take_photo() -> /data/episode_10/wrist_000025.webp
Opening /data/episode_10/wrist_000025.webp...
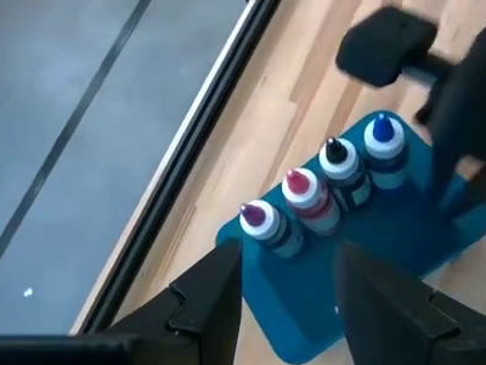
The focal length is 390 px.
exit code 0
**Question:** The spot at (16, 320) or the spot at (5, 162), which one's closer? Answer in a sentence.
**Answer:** Comparing how far the spot at (5, 162) and the spot at (16, 320) are from the camera, the nearer is the spot at (16, 320).

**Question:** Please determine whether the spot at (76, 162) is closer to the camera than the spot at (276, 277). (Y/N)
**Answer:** N.

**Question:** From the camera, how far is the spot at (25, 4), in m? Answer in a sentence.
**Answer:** In this image, the depth of the spot at (25, 4) is roughly 2.45 meters.

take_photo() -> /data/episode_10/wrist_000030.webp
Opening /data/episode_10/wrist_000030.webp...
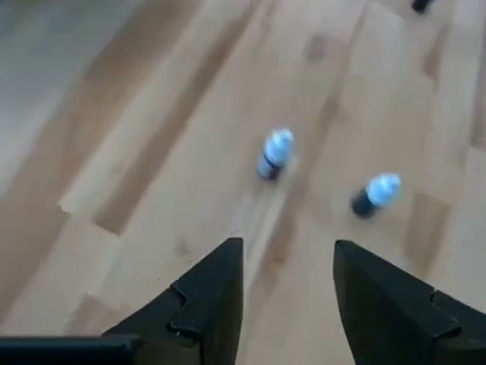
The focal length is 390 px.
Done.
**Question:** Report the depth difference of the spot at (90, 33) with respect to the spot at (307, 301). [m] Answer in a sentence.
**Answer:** From the viewpoint, the spot at (90, 33) is farther than the spot at (307, 301) by approximately 0.05 meters.

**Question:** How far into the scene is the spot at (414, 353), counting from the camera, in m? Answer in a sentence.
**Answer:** The z-distance from the camera to the spot at (414, 353) is 0.06 meters.

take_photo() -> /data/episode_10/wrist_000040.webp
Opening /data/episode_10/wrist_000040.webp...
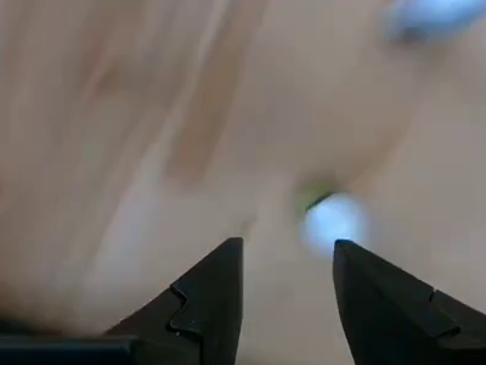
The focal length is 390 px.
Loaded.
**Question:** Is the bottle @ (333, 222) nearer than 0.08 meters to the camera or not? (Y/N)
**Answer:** N.

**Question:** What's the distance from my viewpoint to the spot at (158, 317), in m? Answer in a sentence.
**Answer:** Judging by eye, the spot at (158, 317) is 0.06 meters from the camera.

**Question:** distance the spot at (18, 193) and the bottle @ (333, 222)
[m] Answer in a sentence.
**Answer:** The spot at (18, 193) and the bottle @ (333, 222) sit about 0.14 meters from each other.

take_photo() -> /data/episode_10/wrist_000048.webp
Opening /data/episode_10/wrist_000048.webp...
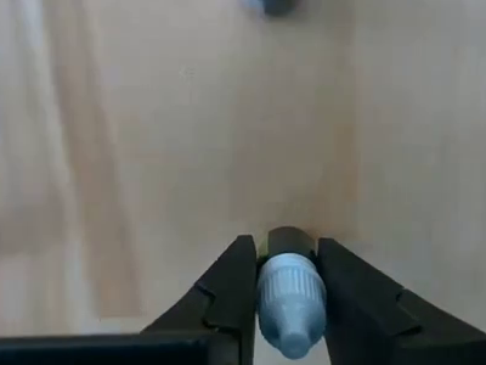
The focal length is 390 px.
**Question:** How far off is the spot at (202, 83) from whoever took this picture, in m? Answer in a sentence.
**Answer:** From the viewpoint of this photo, the spot at (202, 83) is 0.13 meters away.

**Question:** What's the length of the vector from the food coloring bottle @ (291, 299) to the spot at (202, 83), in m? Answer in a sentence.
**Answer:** The actual distance between the food coloring bottle @ (291, 299) and the spot at (202, 83) is close to 0.07 meters.

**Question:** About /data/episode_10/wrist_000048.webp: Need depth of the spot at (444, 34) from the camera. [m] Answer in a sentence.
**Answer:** The distance between the camera and the spot at (444, 34) comes out to 0.12 meters.

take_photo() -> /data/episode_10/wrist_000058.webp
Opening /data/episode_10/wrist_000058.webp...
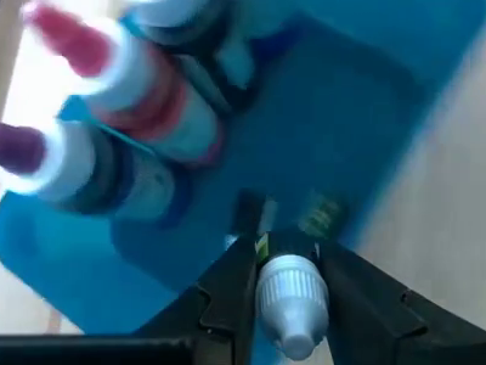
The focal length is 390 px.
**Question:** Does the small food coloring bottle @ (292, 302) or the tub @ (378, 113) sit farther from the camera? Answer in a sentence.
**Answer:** Between the tub @ (378, 113) and the small food coloring bottle @ (292, 302), the one that lies farther from the camera is the tub.

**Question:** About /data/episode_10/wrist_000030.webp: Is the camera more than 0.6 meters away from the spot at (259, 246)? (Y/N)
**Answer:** N.

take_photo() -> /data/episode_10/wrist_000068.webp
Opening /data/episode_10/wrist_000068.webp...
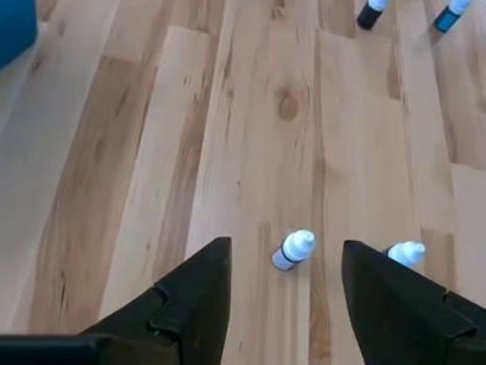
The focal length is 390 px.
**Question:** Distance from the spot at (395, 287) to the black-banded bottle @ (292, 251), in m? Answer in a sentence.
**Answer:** The vector from the black-banded bottle @ (292, 251) to the spot at (395, 287) has a length of 0.17 meters.

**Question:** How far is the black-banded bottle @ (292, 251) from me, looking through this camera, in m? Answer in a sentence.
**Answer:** The distance between the camera and the black-banded bottle @ (292, 251) comes out to 0.25 meters.

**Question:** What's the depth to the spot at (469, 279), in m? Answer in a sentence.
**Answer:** The photo places the spot at (469, 279) at a depth of 0.31 meters.

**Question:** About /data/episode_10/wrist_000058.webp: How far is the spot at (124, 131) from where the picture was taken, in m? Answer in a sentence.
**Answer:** In camera coordinates, the spot at (124, 131) has a depth of 0.15 meters.

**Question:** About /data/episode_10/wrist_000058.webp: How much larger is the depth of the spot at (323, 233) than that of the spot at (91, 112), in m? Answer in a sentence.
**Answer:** Seen from the camera, the spot at (323, 233) lies further off than the spot at (91, 112) by about 0.05 meters.

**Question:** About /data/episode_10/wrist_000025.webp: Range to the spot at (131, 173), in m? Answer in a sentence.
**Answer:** The distance between the camera and the spot at (131, 173) comes out to 1.67 meters.

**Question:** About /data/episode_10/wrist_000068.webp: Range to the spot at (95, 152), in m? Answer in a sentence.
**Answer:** The distance between the lens and the spot at (95, 152) is 0.28 meters.

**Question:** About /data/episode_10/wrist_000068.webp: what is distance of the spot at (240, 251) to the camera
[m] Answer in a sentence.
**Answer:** Measured from the camera, the spot at (240, 251) is 0.28 meters away.

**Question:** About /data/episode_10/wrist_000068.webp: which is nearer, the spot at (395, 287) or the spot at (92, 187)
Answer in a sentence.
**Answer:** In the comparison between the spot at (395, 287) and the spot at (92, 187), the closer to the camera is the spot at (395, 287).

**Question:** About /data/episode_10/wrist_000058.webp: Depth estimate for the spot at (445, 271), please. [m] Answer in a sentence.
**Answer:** In camera coordinates, the spot at (445, 271) has a depth of 0.19 meters.

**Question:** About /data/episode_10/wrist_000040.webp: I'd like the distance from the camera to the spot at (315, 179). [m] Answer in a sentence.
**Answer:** The range from the camera to the spot at (315, 179) is 0.18 meters.

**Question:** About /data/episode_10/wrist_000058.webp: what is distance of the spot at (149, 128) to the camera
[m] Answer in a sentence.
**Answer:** The depth of the spot at (149, 128) is 0.16 meters.

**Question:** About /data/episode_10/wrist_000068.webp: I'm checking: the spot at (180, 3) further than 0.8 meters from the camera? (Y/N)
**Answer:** N.

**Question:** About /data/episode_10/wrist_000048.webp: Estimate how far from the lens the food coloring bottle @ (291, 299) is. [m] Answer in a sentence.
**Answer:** The distance between the lens and the food coloring bottle @ (291, 299) is 0.08 meters.

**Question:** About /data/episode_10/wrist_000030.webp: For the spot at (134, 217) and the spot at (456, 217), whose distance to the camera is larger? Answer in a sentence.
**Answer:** For the spot at (134, 217) versus the spot at (456, 217), the deeper object is the spot at (456, 217).

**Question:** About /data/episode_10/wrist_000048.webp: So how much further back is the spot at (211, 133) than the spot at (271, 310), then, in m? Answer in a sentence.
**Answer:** How much farther the spot at (211, 133) is than the spot at (271, 310) from the camera: 0.05 meters.

